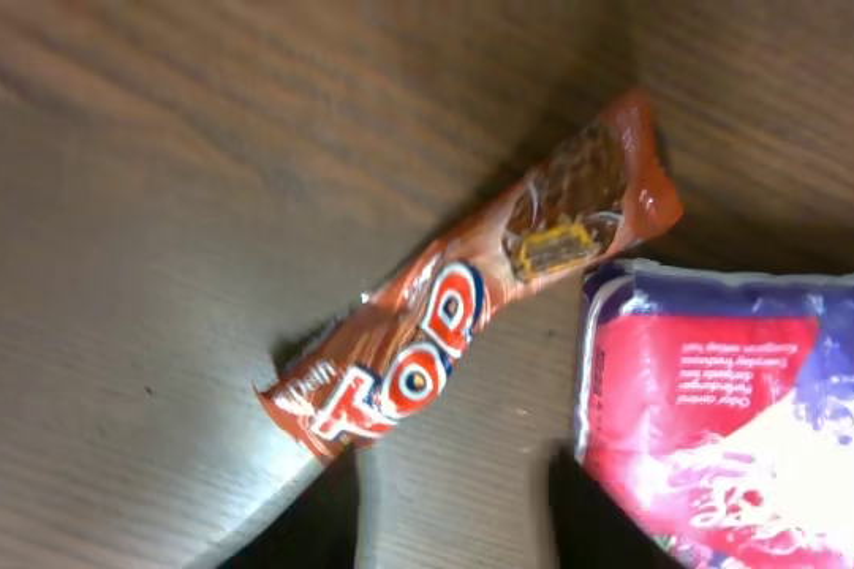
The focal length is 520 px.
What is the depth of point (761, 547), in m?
0.165
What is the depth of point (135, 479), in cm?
21.0
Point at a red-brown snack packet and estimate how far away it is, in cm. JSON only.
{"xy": [593, 203], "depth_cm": 17.1}
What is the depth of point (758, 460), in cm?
15.8
